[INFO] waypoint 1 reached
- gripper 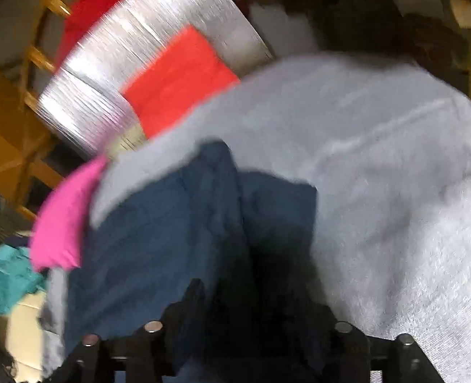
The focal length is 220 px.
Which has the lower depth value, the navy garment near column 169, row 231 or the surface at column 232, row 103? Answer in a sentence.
The closer one is the navy garment near column 169, row 231.
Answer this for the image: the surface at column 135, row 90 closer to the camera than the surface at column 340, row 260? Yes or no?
no
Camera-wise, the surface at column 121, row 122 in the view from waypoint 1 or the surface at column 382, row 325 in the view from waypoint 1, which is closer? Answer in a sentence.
The surface at column 382, row 325 in the view from waypoint 1 is closest.
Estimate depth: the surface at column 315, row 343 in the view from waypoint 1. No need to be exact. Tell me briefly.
About 6 cm.
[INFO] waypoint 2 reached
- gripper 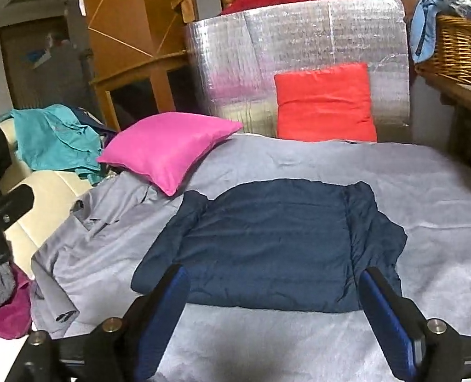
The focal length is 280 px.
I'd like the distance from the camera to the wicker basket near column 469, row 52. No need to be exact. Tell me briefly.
54 cm or so.
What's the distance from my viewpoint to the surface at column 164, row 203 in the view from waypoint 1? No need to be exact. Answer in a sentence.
I'd say 27 cm.
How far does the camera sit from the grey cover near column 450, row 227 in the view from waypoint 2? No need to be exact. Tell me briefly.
Close to 48 cm.
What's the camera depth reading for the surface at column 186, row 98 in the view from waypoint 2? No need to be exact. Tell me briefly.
Close to 135 cm.
